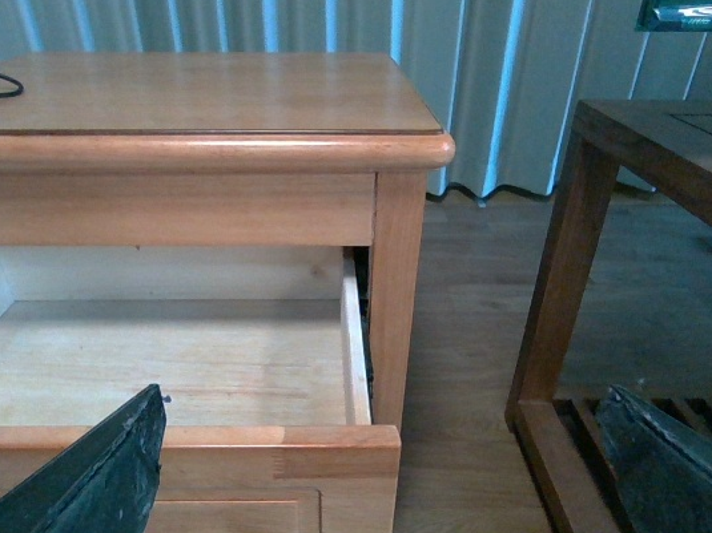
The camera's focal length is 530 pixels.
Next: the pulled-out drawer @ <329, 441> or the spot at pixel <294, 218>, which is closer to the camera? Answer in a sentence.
That would be the pulled-out drawer @ <329, 441>.

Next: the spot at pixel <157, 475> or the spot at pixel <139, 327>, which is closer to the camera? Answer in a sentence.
That would be the spot at pixel <157, 475>.

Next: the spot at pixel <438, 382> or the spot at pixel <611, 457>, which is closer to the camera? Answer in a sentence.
That would be the spot at pixel <611, 457>.

